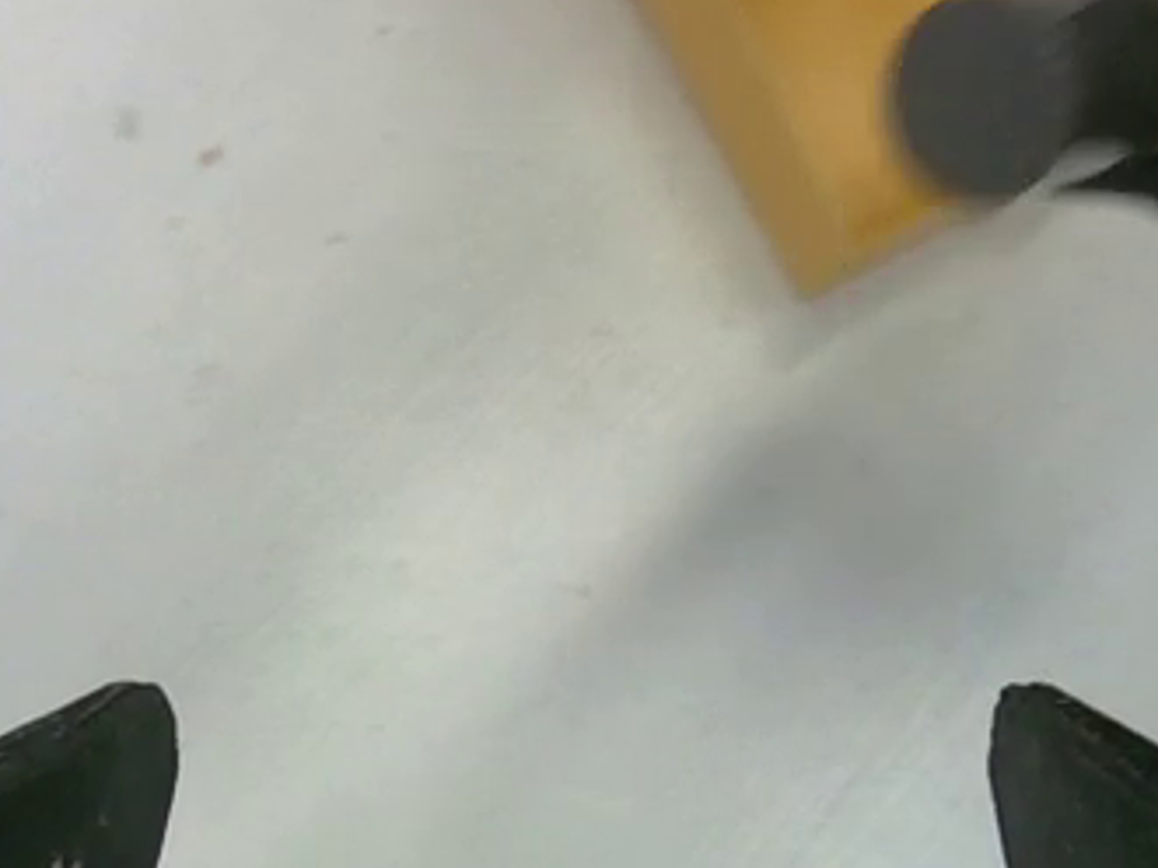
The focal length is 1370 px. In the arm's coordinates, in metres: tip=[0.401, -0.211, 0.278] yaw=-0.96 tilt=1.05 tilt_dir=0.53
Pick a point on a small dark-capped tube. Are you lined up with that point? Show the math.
Small dark-capped tube: pixel (1030, 78)
Going straight down, the gripper lands at: (481, 757)
Offset right in the image ~ 0.073 m
Offset up in the image ~ 0.099 m
Image right, in the arm's axes = (cos(yaw), sin(yaw)) = (cos(-0.96), sin(-0.96)) = (0.574, -0.819)
Image up, in the arm's axes = (-sin(yaw), cos(yaw)) = (0.819, 0.574)
Move = offset right * image right + offset up * image up = 0.073 * (0.574, -0.819) + 0.099 * (0.819, 0.574) = (0.123, -0.003) m
Goal = tip + move = (0.401, -0.211) + (0.123, -0.003) = (0.524, -0.214) m
Length of the move = sqrt(0.123**2 + (-0.003)**2) = 0.123 m
Lined up (within 0.02 m)? 0.123 >= 0.02, so no
